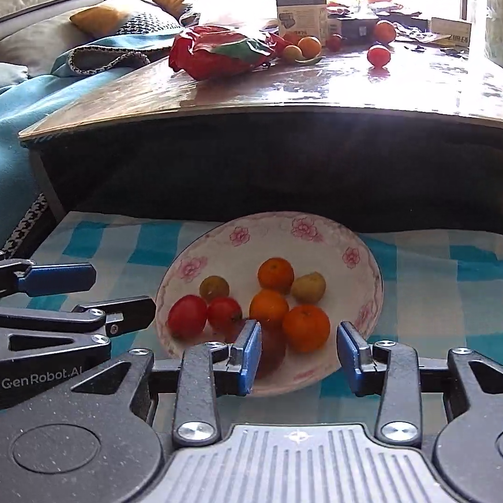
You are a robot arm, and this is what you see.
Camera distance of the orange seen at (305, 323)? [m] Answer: About 0.235 m.
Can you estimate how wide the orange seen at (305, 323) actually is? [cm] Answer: 3.2 cm
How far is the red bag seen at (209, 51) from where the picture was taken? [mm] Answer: It's 309 mm away.
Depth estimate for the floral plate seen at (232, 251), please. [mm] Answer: Approximately 324 mm.
